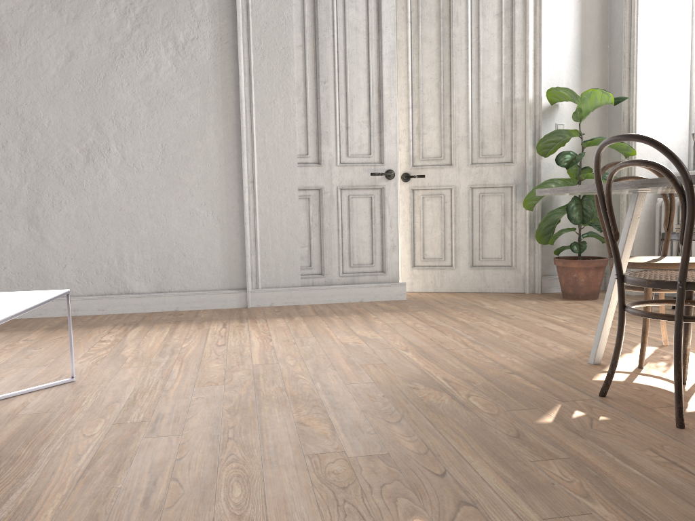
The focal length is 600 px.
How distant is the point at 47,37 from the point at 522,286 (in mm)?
4021

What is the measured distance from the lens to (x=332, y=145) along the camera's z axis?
15.1 feet

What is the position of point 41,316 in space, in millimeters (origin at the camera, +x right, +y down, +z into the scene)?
(-2177, 362, 4285)

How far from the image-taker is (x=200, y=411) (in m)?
2.13

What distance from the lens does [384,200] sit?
471 centimetres

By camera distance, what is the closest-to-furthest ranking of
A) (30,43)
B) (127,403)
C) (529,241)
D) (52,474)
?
(52,474) → (127,403) → (30,43) → (529,241)

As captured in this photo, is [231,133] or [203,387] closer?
[203,387]

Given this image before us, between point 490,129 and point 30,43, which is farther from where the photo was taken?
point 490,129

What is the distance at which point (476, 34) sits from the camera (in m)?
4.91

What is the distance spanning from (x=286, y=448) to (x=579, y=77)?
169 inches

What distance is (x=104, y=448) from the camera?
5.92ft

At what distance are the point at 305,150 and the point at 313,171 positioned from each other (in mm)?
176

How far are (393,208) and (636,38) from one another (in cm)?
225

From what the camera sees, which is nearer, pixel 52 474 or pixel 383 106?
pixel 52 474

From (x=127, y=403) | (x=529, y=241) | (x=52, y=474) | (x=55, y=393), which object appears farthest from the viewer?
(x=529, y=241)

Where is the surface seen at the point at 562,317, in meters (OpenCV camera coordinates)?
(1.37, 0.33, 3.83)

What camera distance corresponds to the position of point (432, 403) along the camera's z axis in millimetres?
2155

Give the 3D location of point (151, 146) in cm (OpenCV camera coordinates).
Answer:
(-142, -86, 435)

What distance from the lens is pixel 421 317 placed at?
3.93m

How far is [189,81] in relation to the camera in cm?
437

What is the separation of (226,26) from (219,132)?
77 centimetres

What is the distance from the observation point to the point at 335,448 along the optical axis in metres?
1.77

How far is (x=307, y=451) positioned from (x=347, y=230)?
306 centimetres
